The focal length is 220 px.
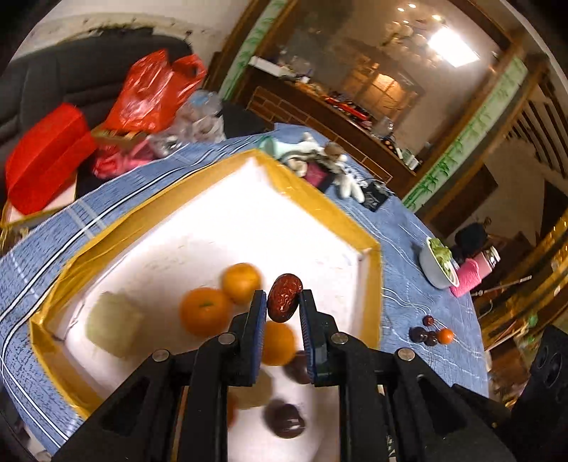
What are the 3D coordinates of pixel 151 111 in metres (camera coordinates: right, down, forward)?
(-0.426, -0.412, 0.523)

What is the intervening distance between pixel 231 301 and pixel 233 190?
0.152m

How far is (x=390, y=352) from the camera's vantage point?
0.224 m

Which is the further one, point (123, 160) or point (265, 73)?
point (265, 73)

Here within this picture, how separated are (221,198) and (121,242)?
0.135 meters

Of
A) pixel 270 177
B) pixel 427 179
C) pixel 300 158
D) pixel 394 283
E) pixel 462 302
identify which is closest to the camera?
pixel 270 177

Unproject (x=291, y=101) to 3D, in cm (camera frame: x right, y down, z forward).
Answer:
(4.8, -78.6, 107.1)

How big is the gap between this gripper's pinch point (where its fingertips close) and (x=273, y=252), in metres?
0.110

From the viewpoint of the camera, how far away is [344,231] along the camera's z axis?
307 mm

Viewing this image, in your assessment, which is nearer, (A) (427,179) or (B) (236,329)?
(B) (236,329)

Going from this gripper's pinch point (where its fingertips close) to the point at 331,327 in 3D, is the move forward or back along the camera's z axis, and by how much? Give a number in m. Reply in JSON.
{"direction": "back", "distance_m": 0.043}

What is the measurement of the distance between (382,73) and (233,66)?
1009mm

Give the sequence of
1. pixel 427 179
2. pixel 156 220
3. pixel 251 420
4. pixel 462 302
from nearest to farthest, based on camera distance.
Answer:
1. pixel 251 420
2. pixel 156 220
3. pixel 462 302
4. pixel 427 179

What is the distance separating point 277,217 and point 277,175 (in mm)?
63

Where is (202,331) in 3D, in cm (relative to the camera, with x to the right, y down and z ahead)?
(-5.3, 6.2, 12.9)

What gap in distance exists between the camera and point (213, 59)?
1.123m

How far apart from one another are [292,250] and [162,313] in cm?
16.3

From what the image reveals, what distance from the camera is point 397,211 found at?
0.579 metres

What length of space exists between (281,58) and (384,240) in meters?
1.408

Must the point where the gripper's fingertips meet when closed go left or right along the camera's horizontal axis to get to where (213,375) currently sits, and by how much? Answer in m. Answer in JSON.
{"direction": "left", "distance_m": 0.022}

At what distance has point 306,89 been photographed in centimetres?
102.2

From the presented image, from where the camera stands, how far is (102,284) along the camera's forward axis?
120 millimetres

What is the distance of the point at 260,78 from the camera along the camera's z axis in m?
1.056

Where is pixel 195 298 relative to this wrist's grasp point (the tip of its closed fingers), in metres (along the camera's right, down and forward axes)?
(-0.059, 0.005, 0.004)

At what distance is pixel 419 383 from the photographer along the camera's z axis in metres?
0.052

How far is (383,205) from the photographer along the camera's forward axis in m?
0.538

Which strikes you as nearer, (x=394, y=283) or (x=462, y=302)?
(x=394, y=283)
